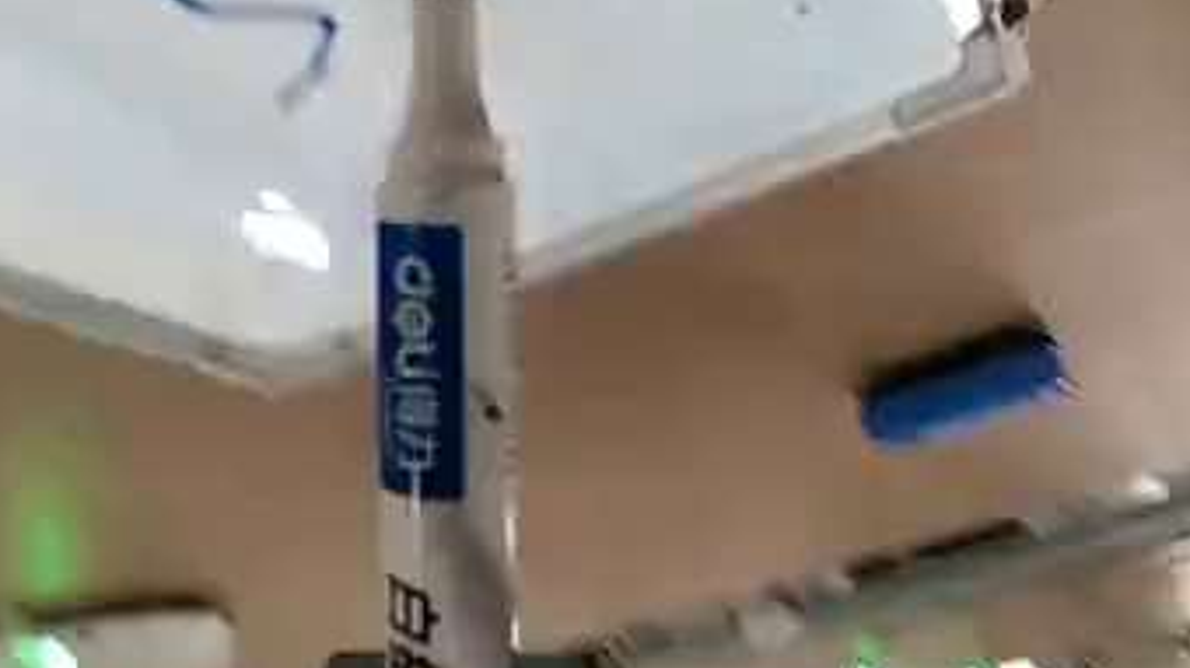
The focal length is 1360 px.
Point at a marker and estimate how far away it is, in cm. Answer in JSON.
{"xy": [442, 197], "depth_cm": 13.1}
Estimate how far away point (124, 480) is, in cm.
60.1
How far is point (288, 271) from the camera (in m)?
0.443
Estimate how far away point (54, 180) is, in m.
0.361
